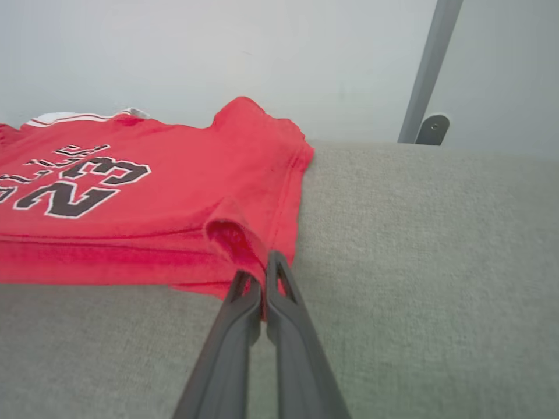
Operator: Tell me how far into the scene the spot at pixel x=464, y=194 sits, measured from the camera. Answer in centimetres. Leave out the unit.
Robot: 24.6
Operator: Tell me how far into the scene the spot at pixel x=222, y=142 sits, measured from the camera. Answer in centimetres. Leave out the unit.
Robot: 31.1
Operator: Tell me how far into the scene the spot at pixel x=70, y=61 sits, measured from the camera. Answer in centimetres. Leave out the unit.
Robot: 51.4
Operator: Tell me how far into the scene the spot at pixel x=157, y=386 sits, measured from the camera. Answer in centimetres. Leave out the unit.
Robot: 15.0
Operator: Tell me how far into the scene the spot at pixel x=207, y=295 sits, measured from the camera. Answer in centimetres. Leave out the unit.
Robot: 18.6
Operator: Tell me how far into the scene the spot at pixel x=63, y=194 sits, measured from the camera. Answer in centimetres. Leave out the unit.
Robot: 23.9
